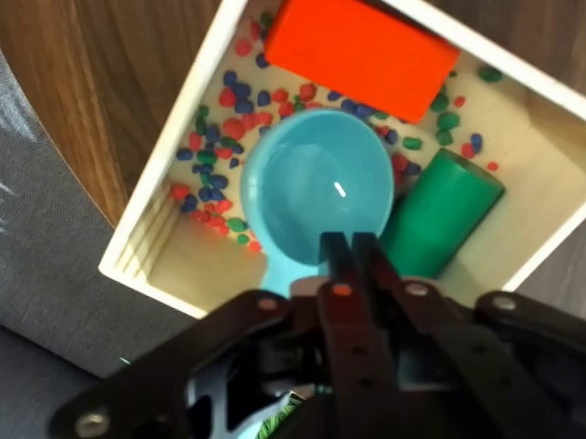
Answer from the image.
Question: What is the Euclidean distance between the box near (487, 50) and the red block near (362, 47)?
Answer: It's about 42 mm.

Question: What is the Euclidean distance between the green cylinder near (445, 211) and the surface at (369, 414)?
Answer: It's about 146 mm.

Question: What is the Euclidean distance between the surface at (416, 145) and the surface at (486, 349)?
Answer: It's about 136 mm.

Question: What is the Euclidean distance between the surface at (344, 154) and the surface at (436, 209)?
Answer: It's about 48 mm.

